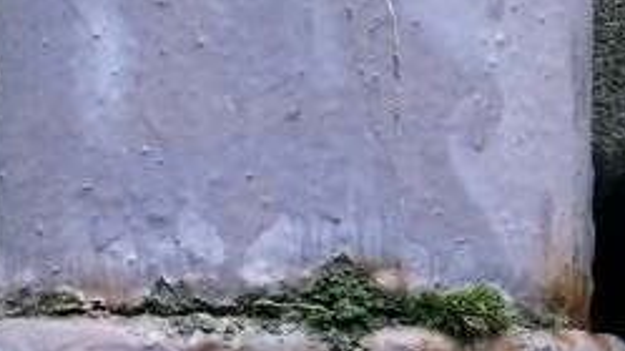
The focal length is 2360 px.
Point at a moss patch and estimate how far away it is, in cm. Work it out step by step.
Pixel: (322, 307)
Edges: (11, 307), (518, 317)
Span in pixels = sqrt((518 - 11)**2 + (317 - 307)**2) = 507 px
Physical span ~ 7.4 cm
Distance = focal length * physical span / span in pixels = 2360 * 7.4 / 507 = 34.4 cm
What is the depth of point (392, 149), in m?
0.342
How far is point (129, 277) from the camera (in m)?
0.348
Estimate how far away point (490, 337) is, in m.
0.348
